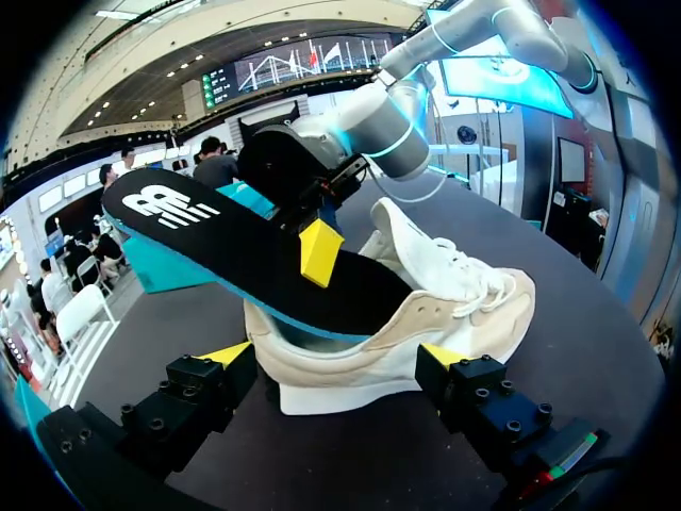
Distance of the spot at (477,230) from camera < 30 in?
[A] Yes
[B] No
[A]
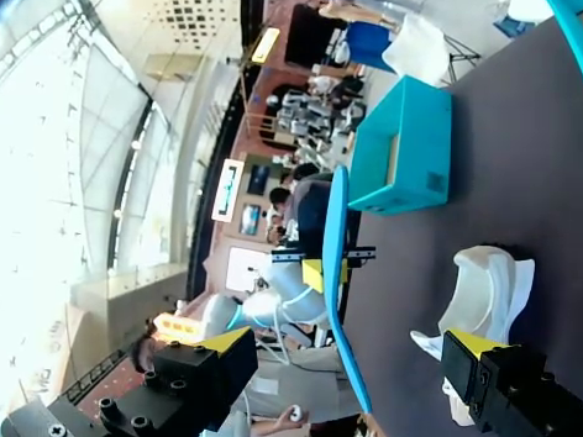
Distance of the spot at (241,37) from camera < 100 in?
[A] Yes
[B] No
[B]
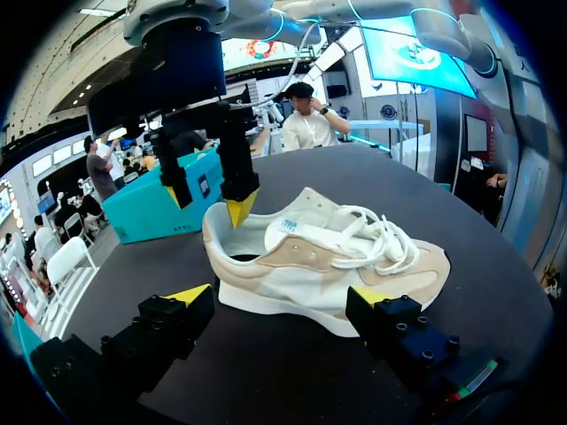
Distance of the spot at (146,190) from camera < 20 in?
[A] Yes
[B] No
[A]
